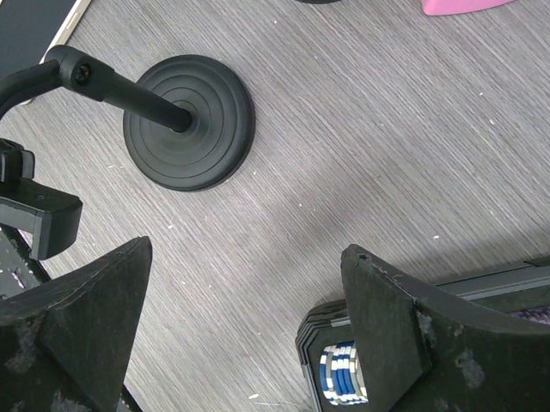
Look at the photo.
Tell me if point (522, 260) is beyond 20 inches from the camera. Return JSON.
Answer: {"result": false}
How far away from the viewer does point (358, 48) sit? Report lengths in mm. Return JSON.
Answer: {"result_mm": 289}
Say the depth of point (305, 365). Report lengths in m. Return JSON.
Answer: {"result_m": 0.248}
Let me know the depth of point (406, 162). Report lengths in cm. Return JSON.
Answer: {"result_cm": 28.6}
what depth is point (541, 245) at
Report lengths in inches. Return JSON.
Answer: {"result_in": 10.8}
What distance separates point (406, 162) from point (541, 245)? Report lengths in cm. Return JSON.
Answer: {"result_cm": 10.9}
